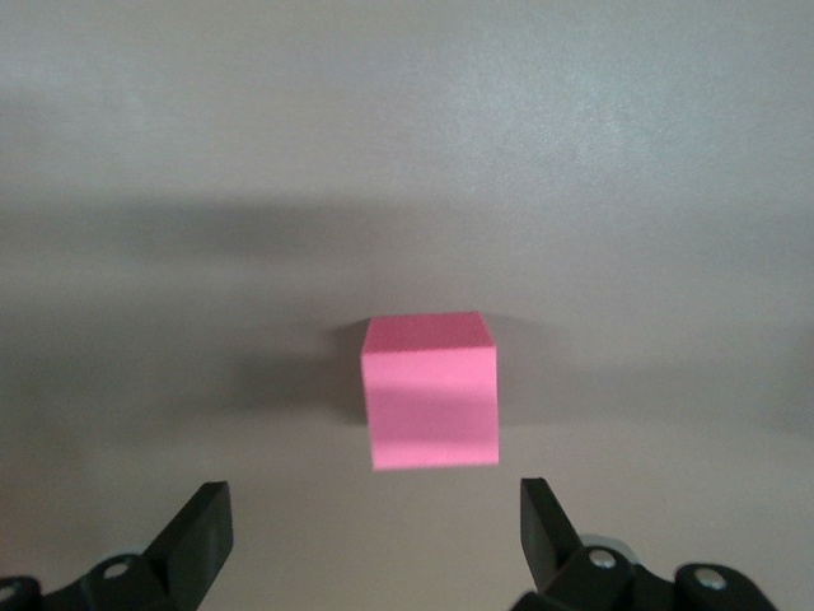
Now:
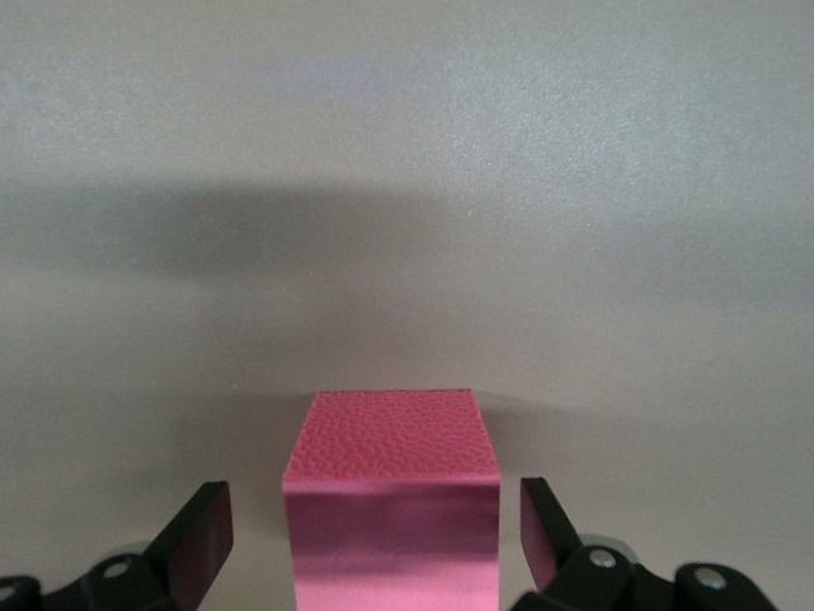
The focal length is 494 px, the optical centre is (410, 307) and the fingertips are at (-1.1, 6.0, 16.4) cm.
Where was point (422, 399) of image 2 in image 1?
[444, 319]
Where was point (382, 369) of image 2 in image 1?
[414, 301]
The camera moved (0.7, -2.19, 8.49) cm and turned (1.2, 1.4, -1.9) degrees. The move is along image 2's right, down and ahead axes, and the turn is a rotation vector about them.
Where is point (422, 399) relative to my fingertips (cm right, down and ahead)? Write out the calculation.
Match in image 1: (444, 319)
Lens distortion: small
Corrected for the turn = (444, 319) rotated by (-1.2, -1.4, 1.9) degrees = (431, 330)
Disparity in y = 330 - 399 = -69 px
Pixels from centre = 330 - 307 = 23 px
Depth = (focal length × move down - pixels from centre × move ahead) / disparity = (494 × (-2.19) - 23 × 8.49) / (-69) = (-1081.86 - 195.27) / (-69) = -1277.13 / (-69) = 18.5 cm
Right of the camera = (x - centre x) × depth / focal length = (422 - 410) × 18.5 / 494 = 0.4 cm
Down from the camera = (y - centre y) × depth / focal length = (399 - 307) × 18.5 / 494 = 3.4 cm
From the fingertips = (right, down, depth) - fingertips = (0.4, 3.4, 18.5) - (-1.1, 6.0, 16.4) = (1.5, -2.6, 2.1) cm
Between the fingers? no
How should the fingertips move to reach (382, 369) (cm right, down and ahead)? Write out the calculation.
Match in image 1: (414, 301)
Lens distortion: small
Corrected for the turn = (414, 301) rotated by (-1.2, -1.4, 1.9) degrees = (402, 311)
Disparity in y = 311 - 369 = -58 px
Pixels from centre = 311 - 307 = 4 px
Depth = (focal length × move down - pixels from centre × move ahead) / disparity = (494 × (-2.19) - 4 × 8.49) / (-58) = (-1081.86 - 33.96) / (-58) = -1115.82 / (-58) = 19.2 cm
Right of the camera = (x - centre x) × depth / focal length = (382 - 410) × 19.2 / 494 = -1.1 cm
Down from the camera = (y - centre y) × depth / focal length = (369 - 307) × 19.2 / 494 = 2.4 cm
From the fingertips = (right, down, depth) - fingertips = (-1.1, 2.4, 19.2) - (-1.1, 6.0, 16.4) = (0.0, -3.6, 2.8) cm
Between the fingers? no
